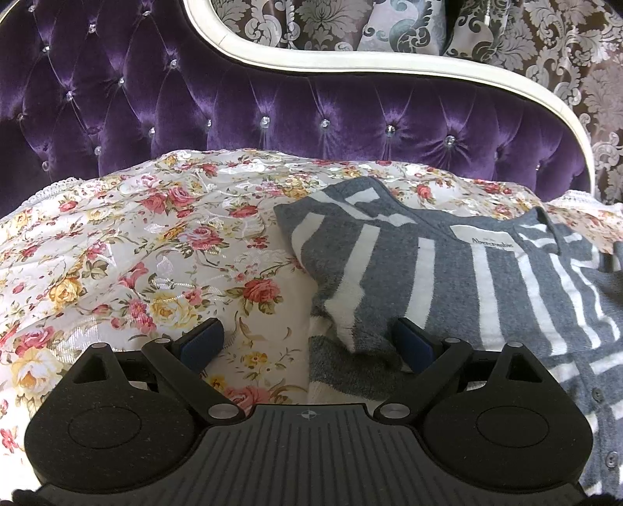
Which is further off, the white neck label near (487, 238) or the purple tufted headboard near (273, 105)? the purple tufted headboard
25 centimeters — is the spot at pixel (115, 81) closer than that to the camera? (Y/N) N
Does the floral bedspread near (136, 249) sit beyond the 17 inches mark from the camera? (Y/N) N
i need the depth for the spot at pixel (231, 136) 40.2 centimeters
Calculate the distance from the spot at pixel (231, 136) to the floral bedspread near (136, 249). 28.7 centimeters
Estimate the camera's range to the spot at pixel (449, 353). 8.6 centimeters
